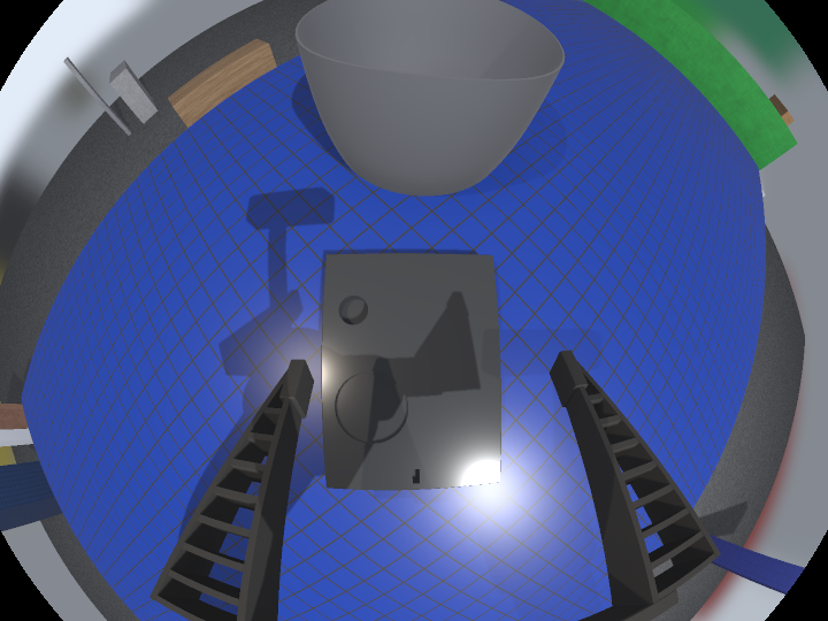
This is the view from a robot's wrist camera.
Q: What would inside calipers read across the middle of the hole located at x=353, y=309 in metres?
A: 0.020
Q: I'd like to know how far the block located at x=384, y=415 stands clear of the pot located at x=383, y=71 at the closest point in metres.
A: 0.058
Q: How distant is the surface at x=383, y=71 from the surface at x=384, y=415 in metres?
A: 0.202
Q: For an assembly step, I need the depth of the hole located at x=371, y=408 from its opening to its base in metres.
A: 0.003
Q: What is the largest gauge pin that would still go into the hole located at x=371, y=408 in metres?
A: 0.049
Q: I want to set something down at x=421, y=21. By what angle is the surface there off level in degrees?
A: 88
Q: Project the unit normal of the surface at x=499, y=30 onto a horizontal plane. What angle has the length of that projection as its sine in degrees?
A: 89
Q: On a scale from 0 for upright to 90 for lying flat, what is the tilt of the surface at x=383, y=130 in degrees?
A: 2
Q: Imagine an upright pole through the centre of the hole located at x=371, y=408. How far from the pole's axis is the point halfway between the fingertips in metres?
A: 0.042
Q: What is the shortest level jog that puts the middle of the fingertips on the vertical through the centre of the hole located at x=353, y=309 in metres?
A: 0.060
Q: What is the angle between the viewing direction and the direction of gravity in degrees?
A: 12
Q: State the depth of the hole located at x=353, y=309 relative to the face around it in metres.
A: 0.012
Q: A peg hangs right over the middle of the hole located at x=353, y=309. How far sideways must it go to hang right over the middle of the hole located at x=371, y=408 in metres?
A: 0.067
